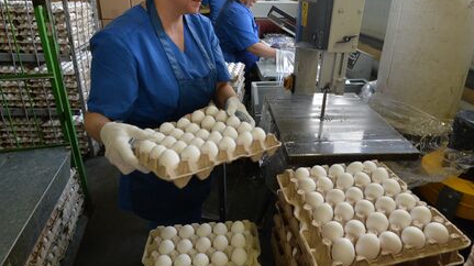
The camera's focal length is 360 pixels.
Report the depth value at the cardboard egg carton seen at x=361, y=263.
Around 69.2 cm.
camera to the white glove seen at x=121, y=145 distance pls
Maybe 87.6 cm.
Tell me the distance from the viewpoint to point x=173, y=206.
Roughly 119.7 cm.
